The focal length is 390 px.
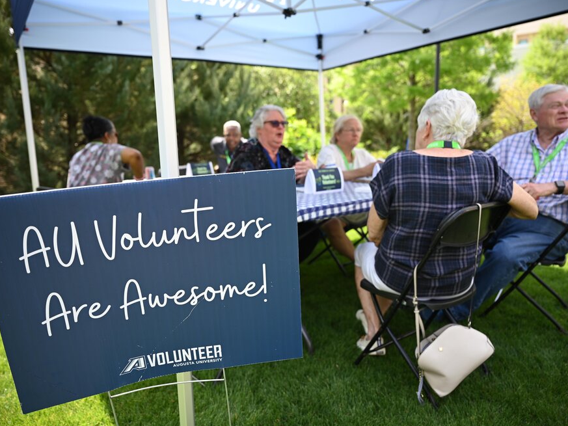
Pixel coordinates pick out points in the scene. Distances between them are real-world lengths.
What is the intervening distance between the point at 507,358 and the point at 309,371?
1070 millimetres

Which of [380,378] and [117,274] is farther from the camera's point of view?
[380,378]

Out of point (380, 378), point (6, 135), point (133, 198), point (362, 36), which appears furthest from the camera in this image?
point (6, 135)

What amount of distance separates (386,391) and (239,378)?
74cm

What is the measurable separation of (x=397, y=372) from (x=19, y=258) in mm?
1780

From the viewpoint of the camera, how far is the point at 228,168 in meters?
3.04

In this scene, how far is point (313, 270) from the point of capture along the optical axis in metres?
3.71

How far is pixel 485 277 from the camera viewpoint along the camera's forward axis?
2.35 meters

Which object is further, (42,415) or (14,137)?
(14,137)

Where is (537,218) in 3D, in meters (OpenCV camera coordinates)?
(1.59, 0.04, 2.44)

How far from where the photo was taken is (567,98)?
2.40 m

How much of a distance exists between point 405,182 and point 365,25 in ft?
11.5

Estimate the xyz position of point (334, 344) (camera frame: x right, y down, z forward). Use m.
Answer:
(0.30, 0.78, 2.31)

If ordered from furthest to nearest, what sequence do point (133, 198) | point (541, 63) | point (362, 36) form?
1. point (541, 63)
2. point (362, 36)
3. point (133, 198)

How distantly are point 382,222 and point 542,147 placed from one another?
5.17ft

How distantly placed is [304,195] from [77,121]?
614cm

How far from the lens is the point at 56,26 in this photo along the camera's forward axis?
12.5ft

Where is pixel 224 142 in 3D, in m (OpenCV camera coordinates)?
(-0.89, -1.05, 5.85)

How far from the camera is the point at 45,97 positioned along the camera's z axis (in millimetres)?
6353

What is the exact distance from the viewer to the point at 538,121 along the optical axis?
100 inches

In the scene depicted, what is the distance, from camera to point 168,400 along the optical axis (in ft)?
6.17

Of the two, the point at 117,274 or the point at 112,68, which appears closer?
the point at 117,274

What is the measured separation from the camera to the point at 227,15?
4.02 meters
